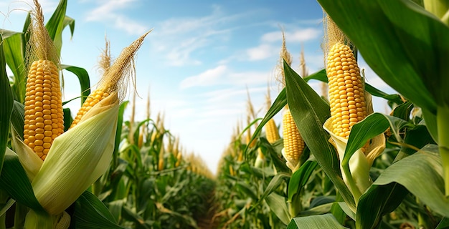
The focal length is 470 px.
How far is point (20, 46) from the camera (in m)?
0.917
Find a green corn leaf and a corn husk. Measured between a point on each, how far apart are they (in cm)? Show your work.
Green corn leaf: pixel (313, 127), depth ≈ 73.1 cm
Corn husk: pixel (77, 157), depth ≈ 66.6 cm
Difference in the image plane ≈ 35.1 cm
Depth difference = 73.1 - 66.6 = 6.5 cm
Distance = √(difference in the image plane² + depth difference²) = √(35.1² + 6.5²) = 35.7 cm
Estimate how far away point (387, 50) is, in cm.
50.2
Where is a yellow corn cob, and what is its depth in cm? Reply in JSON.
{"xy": [42, 107], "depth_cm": 68.5}
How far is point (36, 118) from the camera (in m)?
0.678
